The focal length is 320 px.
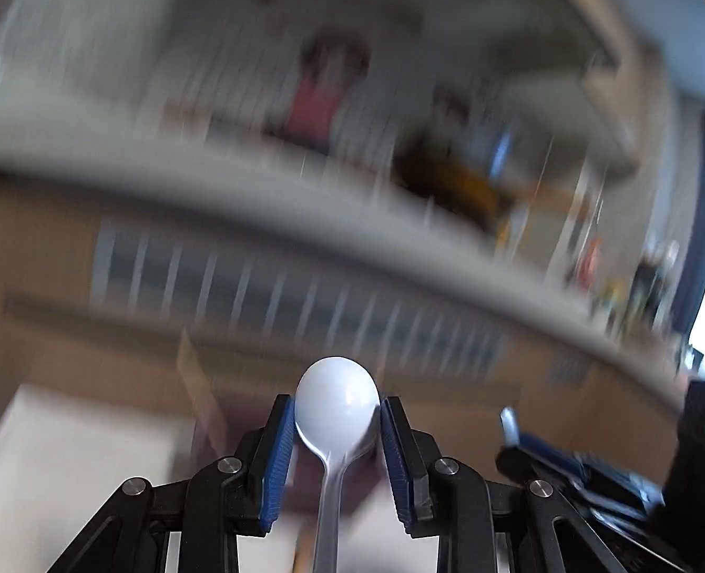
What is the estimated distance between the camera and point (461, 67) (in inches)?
34.23

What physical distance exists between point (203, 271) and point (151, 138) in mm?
141

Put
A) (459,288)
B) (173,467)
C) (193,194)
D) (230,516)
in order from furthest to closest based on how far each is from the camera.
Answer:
1. (459,288)
2. (173,467)
3. (193,194)
4. (230,516)

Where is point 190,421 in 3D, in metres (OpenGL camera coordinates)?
(-0.203, -0.166, -0.343)

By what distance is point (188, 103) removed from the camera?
664 millimetres

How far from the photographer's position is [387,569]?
0.250m

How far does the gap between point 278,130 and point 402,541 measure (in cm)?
90.4

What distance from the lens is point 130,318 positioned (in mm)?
281

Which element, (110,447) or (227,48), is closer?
(110,447)

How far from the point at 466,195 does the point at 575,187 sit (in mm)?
776

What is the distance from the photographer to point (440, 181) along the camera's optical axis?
59.4 cm

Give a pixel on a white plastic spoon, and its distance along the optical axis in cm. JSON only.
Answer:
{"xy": [337, 410], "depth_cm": 11.7}

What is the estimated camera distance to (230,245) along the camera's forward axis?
0.301 meters

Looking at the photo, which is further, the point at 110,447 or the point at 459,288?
the point at 459,288

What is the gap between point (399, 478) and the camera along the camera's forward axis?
78 millimetres

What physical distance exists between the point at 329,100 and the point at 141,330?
770 millimetres

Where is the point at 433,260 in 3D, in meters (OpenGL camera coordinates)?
(0.092, 0.030, -0.360)

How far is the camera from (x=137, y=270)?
10.66 inches
